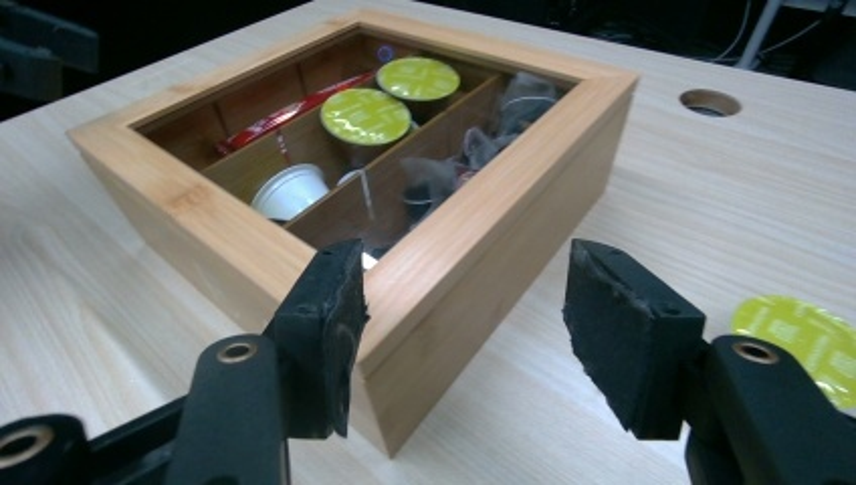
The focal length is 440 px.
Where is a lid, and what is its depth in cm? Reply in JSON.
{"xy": [416, 77], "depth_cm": 28.6}
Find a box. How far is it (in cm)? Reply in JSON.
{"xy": [461, 261], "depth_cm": 16.0}
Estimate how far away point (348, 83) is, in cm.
32.2
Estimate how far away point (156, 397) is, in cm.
22.0
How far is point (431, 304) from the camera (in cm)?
15.4
